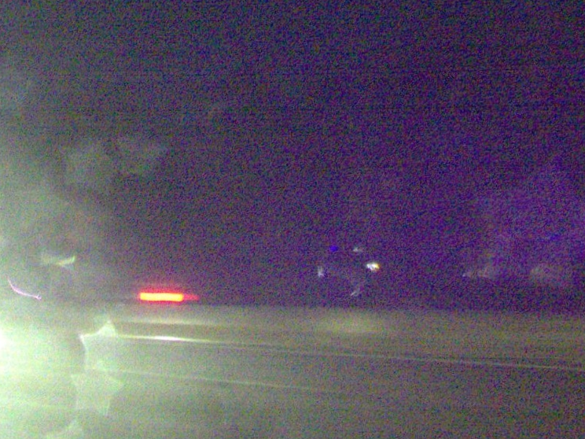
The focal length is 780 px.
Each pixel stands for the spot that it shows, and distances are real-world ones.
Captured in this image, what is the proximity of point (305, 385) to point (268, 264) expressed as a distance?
56.4 m

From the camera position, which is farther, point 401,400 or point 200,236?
point 200,236

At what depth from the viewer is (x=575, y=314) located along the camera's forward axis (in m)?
16.2

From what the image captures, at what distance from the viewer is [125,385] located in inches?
410

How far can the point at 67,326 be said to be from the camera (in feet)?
62.4

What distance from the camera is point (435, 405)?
9.27m

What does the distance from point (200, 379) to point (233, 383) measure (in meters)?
0.52

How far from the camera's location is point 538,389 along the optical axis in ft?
33.8

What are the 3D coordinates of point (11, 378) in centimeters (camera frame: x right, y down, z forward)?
(-416, 229, 1106)

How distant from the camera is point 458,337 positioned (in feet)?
46.8

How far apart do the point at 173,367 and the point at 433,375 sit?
13.0 feet

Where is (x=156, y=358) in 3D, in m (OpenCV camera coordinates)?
(-2.44, 2.45, 14.00)

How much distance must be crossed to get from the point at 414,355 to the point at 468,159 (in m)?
39.9

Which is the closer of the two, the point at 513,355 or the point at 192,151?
the point at 192,151

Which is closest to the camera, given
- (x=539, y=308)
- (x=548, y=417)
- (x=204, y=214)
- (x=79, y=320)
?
(x=548, y=417)

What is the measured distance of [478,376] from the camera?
11495 millimetres

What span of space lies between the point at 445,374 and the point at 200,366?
147 inches

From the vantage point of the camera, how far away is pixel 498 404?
9085 millimetres

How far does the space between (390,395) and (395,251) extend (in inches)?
2215

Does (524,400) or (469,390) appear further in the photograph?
(469,390)

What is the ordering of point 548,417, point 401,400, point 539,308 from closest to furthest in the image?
1. point 548,417
2. point 401,400
3. point 539,308

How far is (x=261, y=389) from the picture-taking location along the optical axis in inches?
394

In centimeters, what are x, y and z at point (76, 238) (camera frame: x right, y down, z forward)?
(-1828, 153, 6495)
